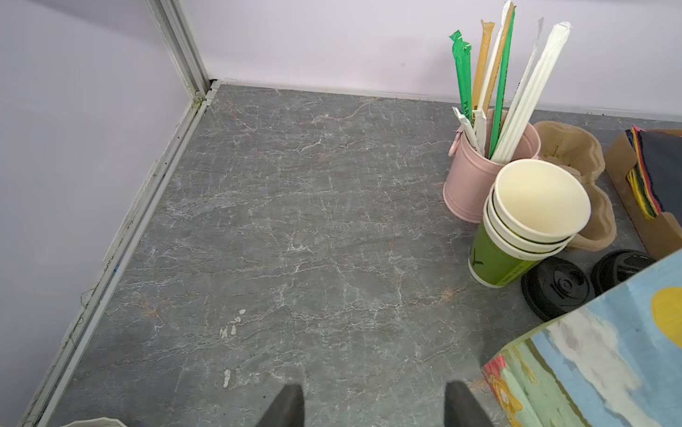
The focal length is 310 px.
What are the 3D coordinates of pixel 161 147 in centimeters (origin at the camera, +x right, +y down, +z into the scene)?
(-31.3, -10.8, 59.0)

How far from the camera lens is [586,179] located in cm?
41.2

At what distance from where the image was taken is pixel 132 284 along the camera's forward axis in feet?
1.378

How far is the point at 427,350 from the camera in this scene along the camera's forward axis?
355 millimetres

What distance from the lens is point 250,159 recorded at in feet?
1.734

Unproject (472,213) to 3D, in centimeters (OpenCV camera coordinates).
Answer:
(18.7, 0.0, 42.9)

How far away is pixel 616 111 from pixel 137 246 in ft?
2.853

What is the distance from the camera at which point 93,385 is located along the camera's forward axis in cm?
35.9

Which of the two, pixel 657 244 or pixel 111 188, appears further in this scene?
pixel 111 188

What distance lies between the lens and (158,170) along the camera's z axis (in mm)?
566

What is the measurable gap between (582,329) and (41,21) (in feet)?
1.959

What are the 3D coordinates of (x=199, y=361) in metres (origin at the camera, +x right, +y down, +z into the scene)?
(-0.158, 0.156, 0.365)

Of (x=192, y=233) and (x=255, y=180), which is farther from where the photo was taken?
(x=255, y=180)

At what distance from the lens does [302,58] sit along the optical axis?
2.007 feet

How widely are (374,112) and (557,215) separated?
36.0cm

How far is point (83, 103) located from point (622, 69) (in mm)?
859

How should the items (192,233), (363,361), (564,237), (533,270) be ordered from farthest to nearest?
(192,233)
(533,270)
(363,361)
(564,237)

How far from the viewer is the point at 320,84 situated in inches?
25.38

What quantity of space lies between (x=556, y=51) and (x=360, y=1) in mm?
316

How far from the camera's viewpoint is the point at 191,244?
449 millimetres

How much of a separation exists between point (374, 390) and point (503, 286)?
0.204 m

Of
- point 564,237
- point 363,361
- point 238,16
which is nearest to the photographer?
point 564,237

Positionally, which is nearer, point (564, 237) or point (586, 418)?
point (586, 418)
